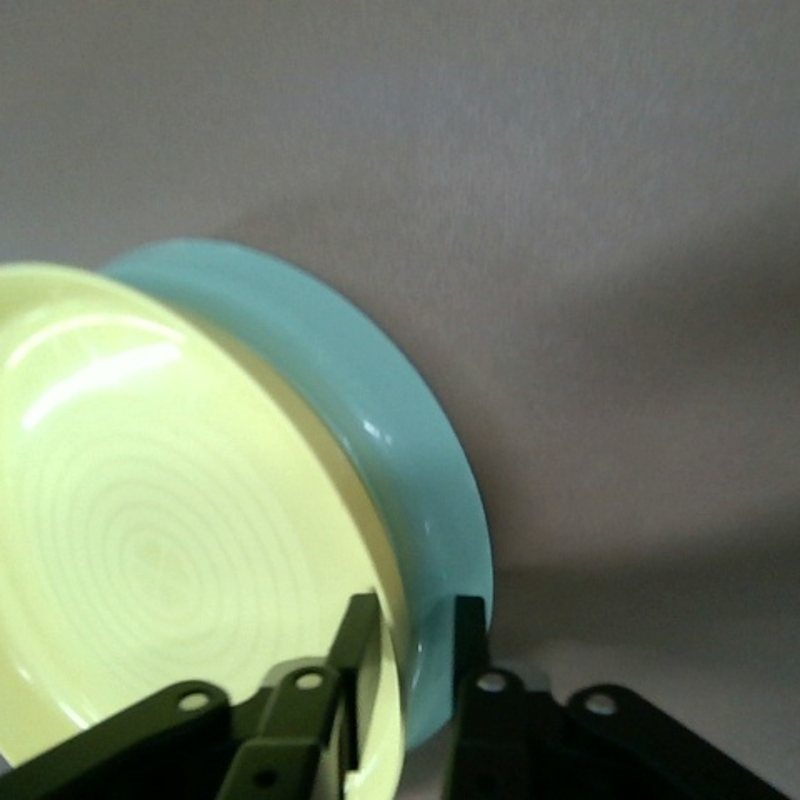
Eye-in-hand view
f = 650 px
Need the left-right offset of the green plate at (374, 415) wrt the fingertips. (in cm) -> left 1.2
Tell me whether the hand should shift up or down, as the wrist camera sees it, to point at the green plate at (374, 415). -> up
